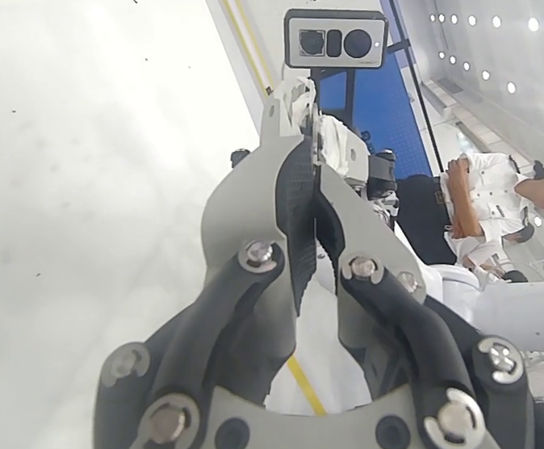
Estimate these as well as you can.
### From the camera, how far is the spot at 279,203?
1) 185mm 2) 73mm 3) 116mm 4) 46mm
3

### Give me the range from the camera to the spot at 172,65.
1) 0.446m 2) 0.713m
1

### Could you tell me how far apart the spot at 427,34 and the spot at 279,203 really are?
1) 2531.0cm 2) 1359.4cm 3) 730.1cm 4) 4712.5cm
3

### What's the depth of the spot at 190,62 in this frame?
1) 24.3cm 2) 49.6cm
2

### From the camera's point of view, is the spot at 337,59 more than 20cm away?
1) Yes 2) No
1

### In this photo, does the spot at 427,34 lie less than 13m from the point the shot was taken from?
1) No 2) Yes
2

